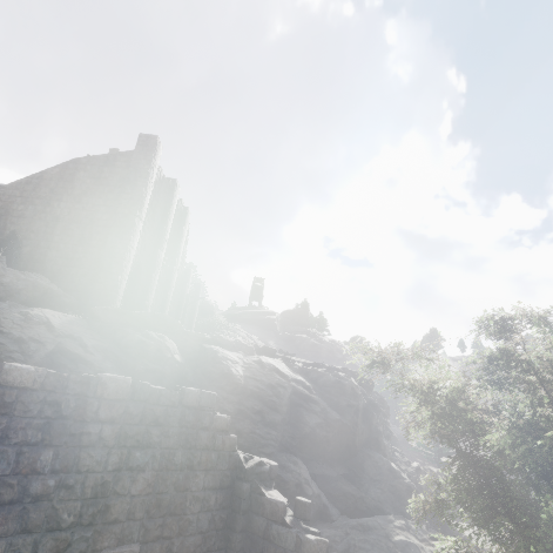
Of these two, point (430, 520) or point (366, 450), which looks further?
point (430, 520)

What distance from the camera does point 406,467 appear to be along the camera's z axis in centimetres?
2752

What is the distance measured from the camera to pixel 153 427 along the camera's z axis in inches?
306

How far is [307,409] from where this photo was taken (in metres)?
18.8

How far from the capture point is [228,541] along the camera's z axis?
919 cm

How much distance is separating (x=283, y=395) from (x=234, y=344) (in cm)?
395

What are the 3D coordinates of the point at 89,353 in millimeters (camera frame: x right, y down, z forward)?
(-7396, 3046, 14484)

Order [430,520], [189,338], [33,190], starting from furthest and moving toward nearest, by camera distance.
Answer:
[430,520]
[33,190]
[189,338]

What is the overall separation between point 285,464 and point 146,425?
33.8 ft

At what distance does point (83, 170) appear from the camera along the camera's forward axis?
2386 centimetres

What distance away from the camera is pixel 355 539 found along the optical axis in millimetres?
15768

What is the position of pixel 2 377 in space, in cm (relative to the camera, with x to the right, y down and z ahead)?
(-432, 159, 571)

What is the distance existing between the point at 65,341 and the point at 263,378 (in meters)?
9.03

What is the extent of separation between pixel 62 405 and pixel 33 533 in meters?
1.90

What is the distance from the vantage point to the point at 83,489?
21.5 feet

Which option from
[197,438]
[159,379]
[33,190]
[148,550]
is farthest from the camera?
[33,190]

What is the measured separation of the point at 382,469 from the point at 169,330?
13.8 meters

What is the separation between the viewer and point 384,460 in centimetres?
2160

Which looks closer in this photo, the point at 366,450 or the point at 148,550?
the point at 148,550

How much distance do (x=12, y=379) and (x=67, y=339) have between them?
32.0 feet

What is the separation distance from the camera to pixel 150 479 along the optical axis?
7.66 meters

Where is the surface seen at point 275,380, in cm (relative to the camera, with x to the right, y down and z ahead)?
(-14, 511, 1870)

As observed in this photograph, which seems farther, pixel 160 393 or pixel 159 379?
pixel 159 379
